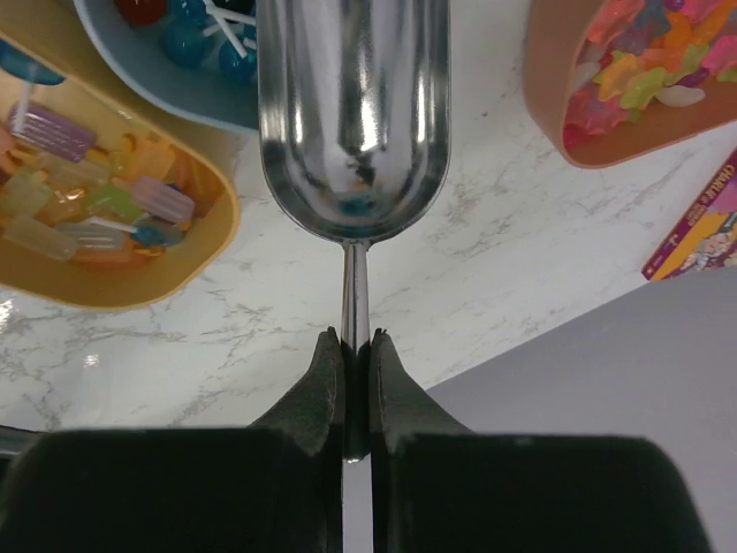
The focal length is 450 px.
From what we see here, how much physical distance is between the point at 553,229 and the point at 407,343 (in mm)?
161

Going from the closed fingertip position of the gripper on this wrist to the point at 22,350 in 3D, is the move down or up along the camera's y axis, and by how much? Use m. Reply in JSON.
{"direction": "down", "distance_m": 0.025}

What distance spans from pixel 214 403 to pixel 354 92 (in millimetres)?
365

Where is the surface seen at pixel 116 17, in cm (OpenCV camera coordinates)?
(-8.0, -8.3, 14.2)

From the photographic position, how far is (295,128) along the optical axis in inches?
3.98

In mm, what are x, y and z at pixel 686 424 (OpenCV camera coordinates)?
(317, 145, 440)

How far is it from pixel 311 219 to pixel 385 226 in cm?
1.9

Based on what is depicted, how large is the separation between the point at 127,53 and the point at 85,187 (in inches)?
3.06

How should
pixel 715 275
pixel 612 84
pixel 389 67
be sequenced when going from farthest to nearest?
1. pixel 715 275
2. pixel 612 84
3. pixel 389 67

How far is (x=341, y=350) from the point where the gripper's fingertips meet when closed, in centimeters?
2.9

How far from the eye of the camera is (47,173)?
183 millimetres

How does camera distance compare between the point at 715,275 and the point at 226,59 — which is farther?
the point at 715,275

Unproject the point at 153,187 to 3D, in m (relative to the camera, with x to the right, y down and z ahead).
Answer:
(-0.093, -0.040, 0.196)

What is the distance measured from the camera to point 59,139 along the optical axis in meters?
0.178

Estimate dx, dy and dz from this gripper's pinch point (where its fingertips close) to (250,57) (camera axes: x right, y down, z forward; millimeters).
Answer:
(-41, -102, 15)

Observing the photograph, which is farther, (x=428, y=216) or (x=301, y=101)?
(x=428, y=216)

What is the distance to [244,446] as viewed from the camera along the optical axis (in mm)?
34

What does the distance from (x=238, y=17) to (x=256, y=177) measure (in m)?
0.086

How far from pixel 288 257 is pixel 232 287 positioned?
0.140 feet

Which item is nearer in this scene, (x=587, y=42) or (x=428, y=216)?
(x=587, y=42)

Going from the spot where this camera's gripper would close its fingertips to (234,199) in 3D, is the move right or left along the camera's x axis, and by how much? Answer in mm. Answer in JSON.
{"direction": "left", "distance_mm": 51}

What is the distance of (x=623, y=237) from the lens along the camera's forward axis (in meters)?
0.376

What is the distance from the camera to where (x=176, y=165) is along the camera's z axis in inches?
7.68

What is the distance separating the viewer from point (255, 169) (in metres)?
0.226

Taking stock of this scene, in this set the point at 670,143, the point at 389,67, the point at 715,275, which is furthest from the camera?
the point at 715,275

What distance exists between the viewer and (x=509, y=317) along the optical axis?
43.0 centimetres

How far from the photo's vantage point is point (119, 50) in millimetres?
135
